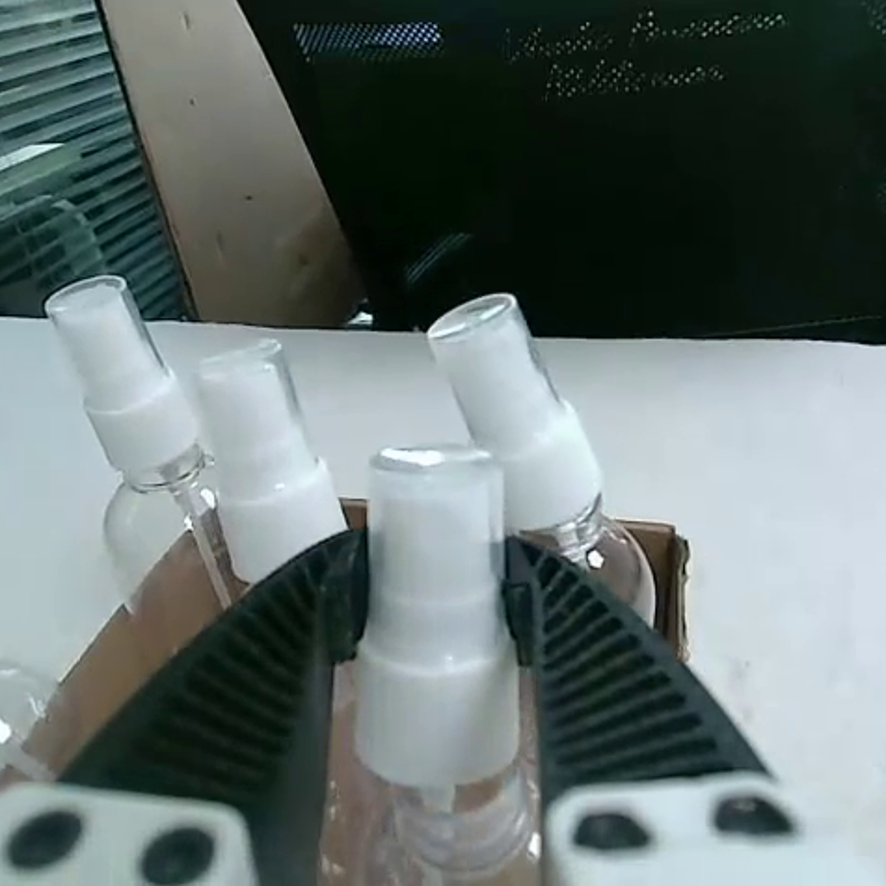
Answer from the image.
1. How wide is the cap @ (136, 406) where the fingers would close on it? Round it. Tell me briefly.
The cap @ (136, 406) measures 2 centimetres across.
